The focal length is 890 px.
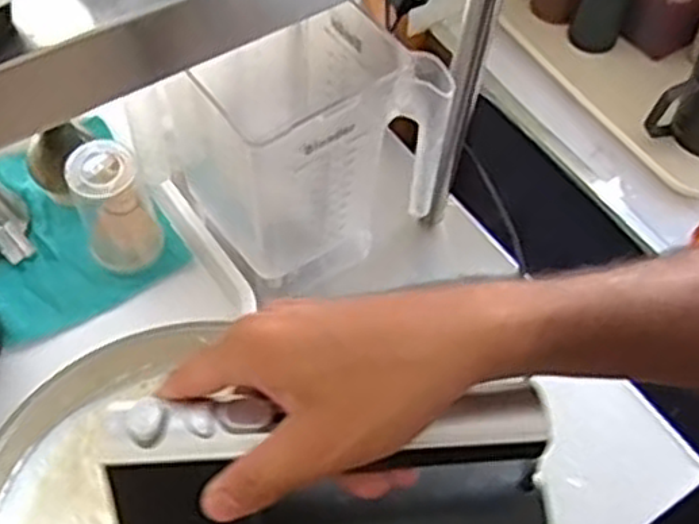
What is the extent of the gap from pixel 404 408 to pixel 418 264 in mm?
479

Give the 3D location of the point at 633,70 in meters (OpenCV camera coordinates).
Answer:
(0.310, -0.207, 0.991)

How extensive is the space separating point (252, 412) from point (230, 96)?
44.9 centimetres

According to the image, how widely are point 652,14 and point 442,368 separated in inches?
29.49

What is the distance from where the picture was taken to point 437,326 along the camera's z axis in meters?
0.33

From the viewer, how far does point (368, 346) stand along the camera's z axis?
0.32 m

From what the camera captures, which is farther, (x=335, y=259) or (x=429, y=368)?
(x=335, y=259)

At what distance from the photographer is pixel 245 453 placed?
0.34m

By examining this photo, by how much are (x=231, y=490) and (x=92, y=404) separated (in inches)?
10.13

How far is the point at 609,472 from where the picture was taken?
26.53 inches

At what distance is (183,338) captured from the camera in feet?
1.89

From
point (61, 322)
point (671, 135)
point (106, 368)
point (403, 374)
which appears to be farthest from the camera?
point (671, 135)

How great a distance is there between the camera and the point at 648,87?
3.236 ft

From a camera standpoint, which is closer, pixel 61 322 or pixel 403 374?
pixel 403 374

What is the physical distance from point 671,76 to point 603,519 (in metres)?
0.53

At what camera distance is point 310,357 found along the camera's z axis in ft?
1.08

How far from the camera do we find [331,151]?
2.053 feet

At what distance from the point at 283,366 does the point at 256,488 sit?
5.0cm

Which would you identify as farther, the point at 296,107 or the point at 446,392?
the point at 296,107

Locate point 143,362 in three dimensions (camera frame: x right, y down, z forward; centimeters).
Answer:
(-13.4, 6.6, 57.3)

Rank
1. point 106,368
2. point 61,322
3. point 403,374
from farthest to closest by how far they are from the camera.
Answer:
point 61,322
point 106,368
point 403,374

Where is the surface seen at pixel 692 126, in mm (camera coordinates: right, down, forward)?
(338, -132, 890)

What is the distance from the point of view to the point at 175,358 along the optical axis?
0.58 metres
